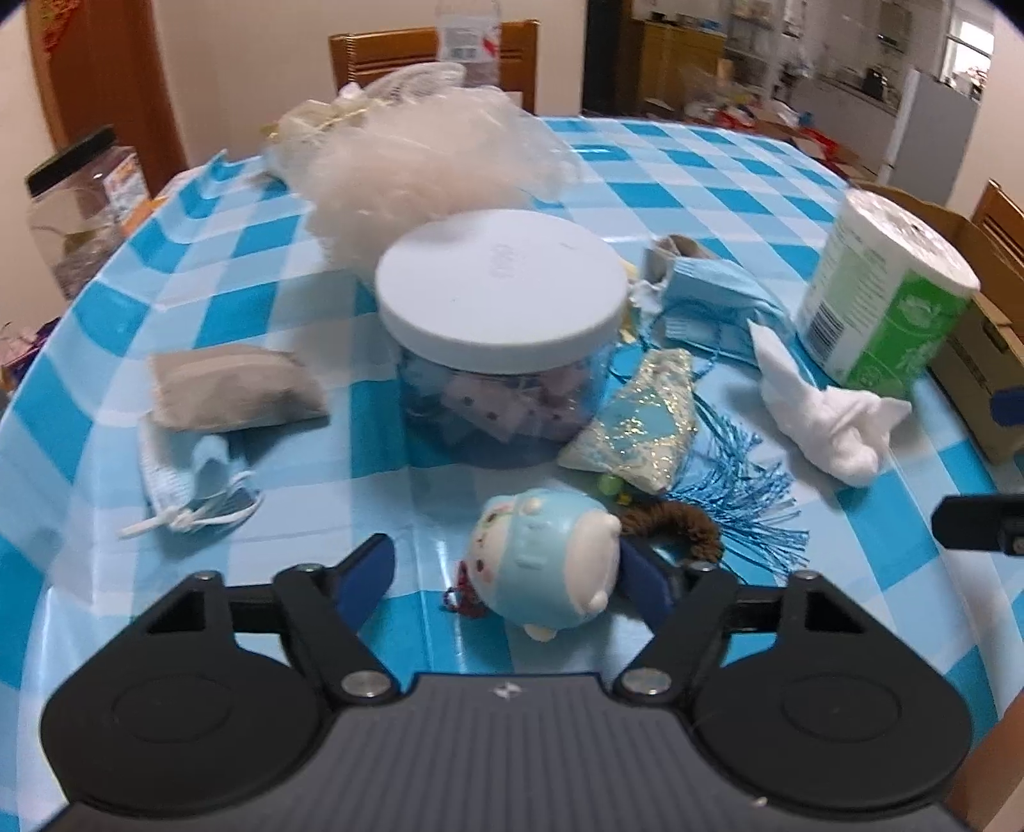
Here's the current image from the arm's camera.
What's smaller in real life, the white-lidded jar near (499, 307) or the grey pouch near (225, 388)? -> The grey pouch.
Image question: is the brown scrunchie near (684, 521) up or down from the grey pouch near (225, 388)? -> Down.
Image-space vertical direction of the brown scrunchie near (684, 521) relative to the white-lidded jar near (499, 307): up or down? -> Down.
